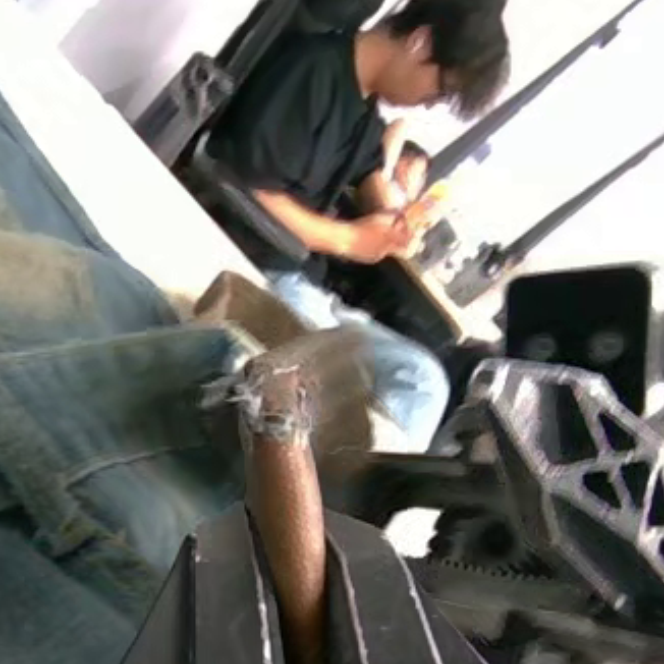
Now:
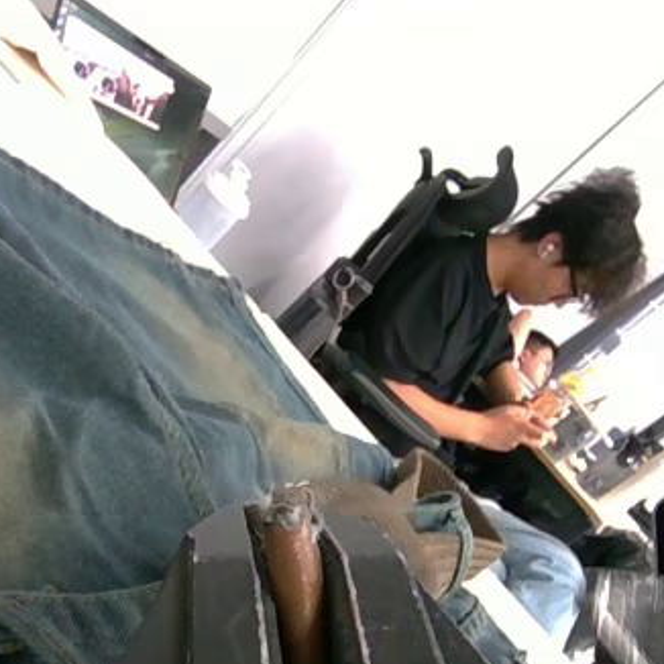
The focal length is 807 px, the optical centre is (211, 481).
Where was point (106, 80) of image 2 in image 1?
out of view
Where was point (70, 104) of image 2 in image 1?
out of view
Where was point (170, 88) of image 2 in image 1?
out of view
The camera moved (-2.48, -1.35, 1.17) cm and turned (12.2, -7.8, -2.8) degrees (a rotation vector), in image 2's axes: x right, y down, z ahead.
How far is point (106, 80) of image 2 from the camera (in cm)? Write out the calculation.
Same point in image 1: out of view, so can't triangulate
Depth ≈ 82.3 cm
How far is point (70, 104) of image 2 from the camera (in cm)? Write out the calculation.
Same point in image 1: out of view, so can't triangulate
Depth ≈ 61.7 cm
